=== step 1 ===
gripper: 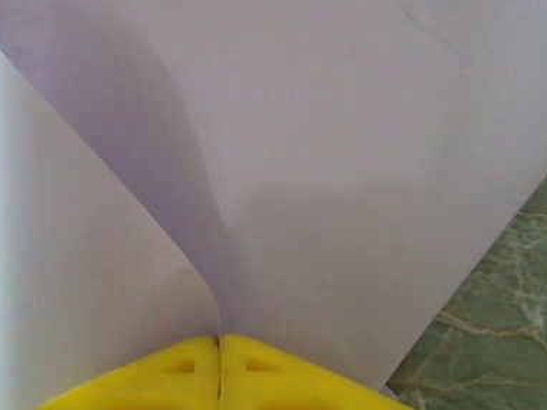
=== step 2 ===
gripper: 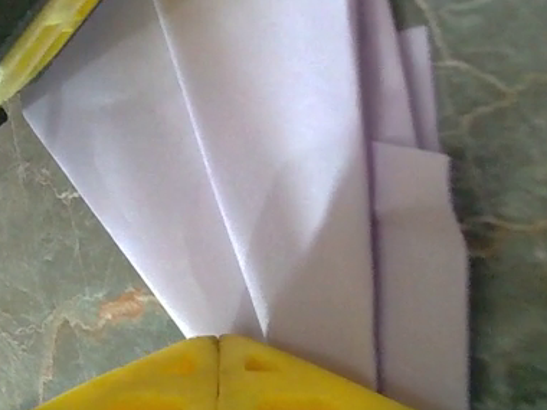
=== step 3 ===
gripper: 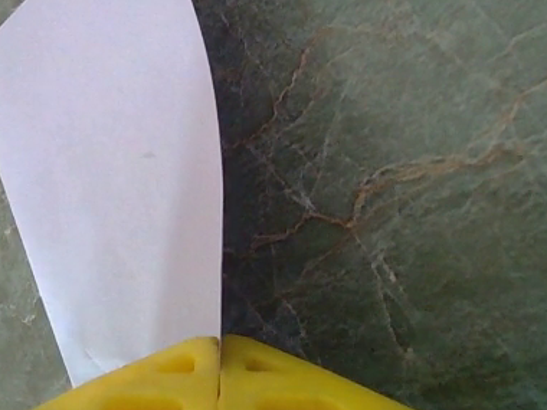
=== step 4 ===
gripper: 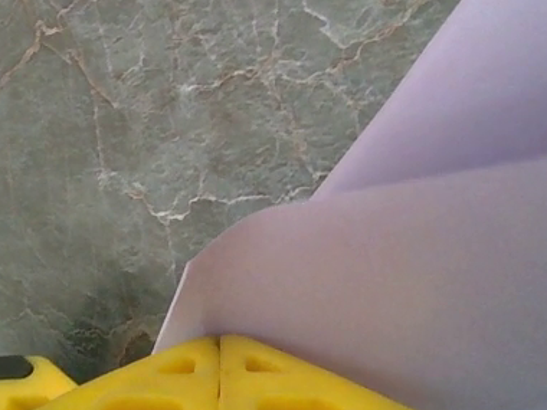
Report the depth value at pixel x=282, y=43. 0.112 metres.
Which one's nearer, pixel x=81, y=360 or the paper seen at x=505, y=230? The paper seen at x=505, y=230.
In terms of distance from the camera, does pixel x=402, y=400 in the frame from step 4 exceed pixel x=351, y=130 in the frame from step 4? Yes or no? No.
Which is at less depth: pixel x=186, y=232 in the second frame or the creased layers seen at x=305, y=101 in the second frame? The creased layers seen at x=305, y=101 in the second frame.
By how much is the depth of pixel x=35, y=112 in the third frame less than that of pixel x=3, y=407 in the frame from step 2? 0.033 metres.
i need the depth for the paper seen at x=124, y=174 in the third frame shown 0.126 metres.
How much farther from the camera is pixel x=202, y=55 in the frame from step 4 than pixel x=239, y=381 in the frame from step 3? 0.048 metres.
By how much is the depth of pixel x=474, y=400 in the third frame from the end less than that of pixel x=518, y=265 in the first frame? 0.022 metres.
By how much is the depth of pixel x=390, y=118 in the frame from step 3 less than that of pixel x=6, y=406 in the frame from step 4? 0.029 metres.
